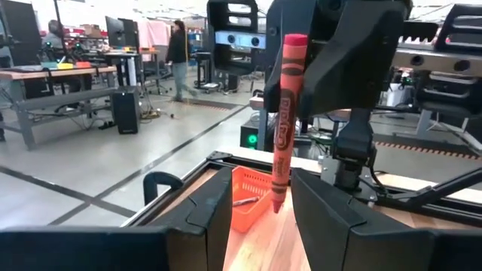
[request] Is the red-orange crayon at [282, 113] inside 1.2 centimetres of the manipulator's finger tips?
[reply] no
